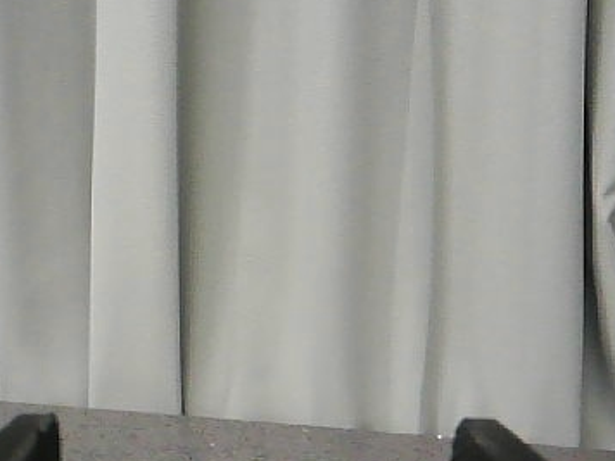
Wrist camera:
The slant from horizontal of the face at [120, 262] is 90 deg.
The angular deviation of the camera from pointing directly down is 74 deg.
